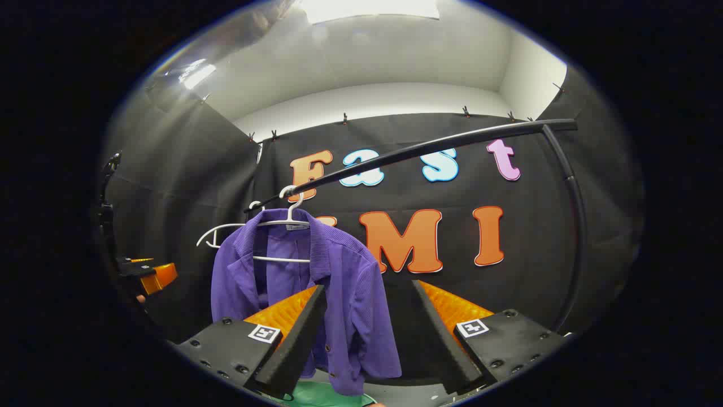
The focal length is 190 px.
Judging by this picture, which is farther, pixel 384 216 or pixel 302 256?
pixel 384 216

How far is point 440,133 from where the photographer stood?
895 millimetres

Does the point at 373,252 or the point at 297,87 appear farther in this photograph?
the point at 297,87

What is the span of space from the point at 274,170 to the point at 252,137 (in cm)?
44.3

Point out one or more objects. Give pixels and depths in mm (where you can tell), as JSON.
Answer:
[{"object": "upright post", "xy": [580, 226]}, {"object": "rail", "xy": [423, 150], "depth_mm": 236}, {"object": "jacket", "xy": [339, 283], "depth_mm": 348}]

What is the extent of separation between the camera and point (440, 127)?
0.912 metres

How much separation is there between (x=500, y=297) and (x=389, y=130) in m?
1.192

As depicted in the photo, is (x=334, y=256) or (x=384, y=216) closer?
(x=334, y=256)

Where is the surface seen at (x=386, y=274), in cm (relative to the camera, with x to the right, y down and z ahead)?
(10.4, 33.9, 75.5)

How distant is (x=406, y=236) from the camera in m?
0.775

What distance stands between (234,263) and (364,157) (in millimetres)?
850

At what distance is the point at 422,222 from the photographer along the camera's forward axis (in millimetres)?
774

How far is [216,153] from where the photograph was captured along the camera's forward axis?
75.8cm

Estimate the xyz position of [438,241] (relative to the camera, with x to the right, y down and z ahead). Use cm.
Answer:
(32.9, 16.5, 73.0)

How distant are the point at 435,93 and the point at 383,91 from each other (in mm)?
644

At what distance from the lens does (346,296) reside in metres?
0.347

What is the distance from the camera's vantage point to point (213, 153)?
2.426ft

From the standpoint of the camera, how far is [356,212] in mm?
877
